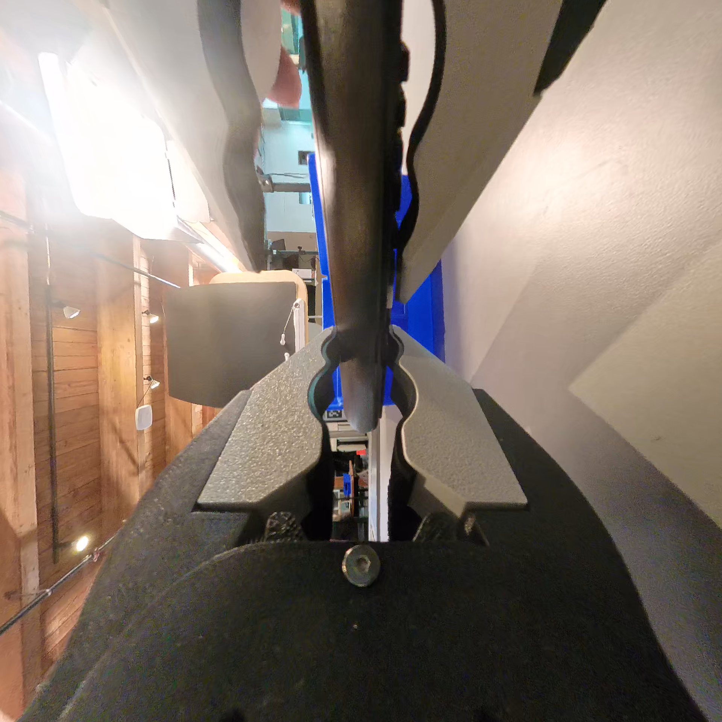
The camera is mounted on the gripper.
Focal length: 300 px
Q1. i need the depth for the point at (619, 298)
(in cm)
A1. approximately 9 cm

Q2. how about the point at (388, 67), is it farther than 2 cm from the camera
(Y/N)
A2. Y

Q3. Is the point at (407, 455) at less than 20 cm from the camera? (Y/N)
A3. Y

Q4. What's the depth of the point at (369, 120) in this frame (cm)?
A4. approximately 6 cm

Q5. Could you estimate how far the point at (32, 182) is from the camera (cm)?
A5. approximately 247 cm

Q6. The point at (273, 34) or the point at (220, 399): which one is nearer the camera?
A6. the point at (273, 34)

